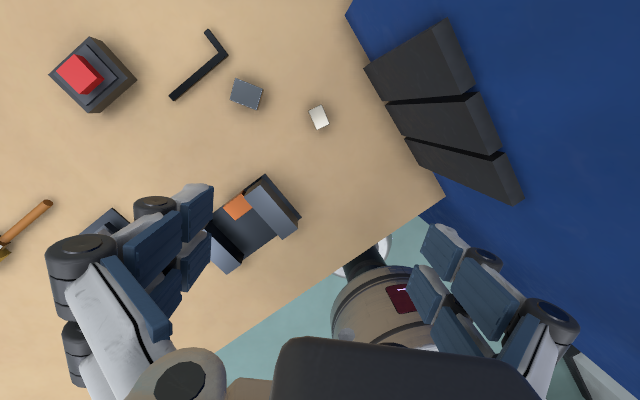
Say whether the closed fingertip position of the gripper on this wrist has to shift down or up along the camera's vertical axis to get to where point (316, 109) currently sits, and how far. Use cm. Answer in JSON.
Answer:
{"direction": "up", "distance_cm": 21.2}

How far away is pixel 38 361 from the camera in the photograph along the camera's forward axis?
2.274 ft

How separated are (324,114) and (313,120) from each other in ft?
0.085

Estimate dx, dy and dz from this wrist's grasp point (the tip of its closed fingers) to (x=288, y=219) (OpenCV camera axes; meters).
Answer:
(-0.069, 0.019, 0.417)

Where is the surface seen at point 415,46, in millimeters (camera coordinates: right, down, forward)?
(120, -193, 320)

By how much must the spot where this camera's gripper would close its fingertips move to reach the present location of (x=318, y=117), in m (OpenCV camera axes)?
(-0.002, -0.197, 0.387)

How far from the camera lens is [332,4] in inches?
19.42

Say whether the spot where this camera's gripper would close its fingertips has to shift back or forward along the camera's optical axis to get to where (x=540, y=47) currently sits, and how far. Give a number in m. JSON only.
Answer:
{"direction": "forward", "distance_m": 0.059}

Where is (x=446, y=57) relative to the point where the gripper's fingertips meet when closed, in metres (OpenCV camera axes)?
(0.142, -0.184, 0.137)

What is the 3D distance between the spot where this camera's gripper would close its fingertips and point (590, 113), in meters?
0.244

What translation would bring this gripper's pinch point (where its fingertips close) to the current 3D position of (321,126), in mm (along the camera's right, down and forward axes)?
(4, -180, 394)

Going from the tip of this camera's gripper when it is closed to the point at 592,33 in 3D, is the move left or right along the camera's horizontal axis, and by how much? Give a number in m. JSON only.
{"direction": "right", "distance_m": 0.183}

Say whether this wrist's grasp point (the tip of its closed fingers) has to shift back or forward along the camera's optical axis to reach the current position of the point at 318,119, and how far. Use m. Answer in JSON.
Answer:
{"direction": "forward", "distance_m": 0.389}

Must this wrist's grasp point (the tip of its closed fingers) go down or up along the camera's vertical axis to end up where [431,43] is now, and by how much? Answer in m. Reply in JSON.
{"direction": "up", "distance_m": 0.202}

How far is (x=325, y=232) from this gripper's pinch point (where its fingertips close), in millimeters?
511

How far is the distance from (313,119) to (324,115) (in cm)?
2.4

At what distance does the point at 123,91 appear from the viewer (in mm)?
497

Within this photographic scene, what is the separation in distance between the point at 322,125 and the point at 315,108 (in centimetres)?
3.7

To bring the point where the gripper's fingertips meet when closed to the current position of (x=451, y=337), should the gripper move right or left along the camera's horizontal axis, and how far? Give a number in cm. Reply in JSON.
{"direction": "right", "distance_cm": 6.0}

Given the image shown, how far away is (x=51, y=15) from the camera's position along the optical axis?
45.4cm
